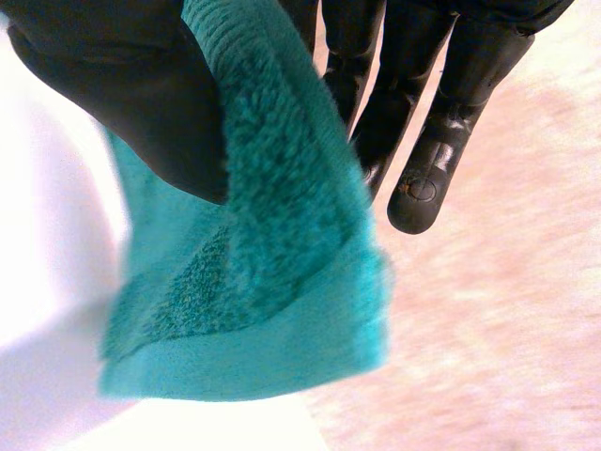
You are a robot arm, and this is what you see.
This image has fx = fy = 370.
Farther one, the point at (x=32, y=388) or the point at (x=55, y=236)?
the point at (x=55, y=236)
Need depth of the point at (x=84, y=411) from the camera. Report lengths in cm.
roughly 34 cm
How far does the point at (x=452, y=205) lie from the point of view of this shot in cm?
roughly 54 cm
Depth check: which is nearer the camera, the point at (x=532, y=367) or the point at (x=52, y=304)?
the point at (x=52, y=304)
